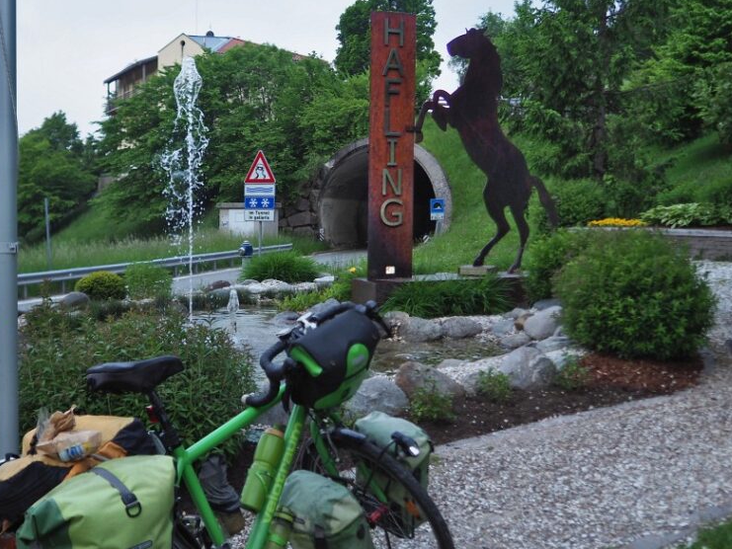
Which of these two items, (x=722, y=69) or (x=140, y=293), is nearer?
(x=140, y=293)

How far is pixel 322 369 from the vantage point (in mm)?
2752

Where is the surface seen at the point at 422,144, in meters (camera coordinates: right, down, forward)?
(2.14, -4.97, 31.48)

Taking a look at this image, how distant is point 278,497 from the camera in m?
2.95

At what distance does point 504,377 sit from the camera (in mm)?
6361

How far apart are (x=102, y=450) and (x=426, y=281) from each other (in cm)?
971

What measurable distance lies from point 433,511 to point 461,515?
1.10 meters

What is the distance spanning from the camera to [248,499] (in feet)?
9.68

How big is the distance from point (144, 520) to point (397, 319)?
8.63 metres

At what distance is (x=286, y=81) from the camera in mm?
36406

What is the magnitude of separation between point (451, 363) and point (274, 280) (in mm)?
8537

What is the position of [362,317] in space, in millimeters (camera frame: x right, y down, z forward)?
(-15, 153, 2948)

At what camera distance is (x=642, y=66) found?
61.5 ft

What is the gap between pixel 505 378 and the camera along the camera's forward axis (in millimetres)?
6358

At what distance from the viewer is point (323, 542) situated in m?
2.90

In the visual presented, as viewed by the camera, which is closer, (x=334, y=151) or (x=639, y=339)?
(x=639, y=339)

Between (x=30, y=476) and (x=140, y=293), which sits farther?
(x=140, y=293)

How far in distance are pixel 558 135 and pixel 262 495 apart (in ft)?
49.1

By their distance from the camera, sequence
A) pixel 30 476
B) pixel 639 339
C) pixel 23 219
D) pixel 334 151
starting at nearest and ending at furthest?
pixel 30 476 < pixel 639 339 < pixel 334 151 < pixel 23 219

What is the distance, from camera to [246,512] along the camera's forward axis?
3178 millimetres

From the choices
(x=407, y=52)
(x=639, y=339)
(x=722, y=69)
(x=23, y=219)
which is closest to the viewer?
(x=639, y=339)

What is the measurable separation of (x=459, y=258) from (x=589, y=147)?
165 inches

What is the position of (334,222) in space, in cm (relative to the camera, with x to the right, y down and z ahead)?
(-122, -199, 3157)
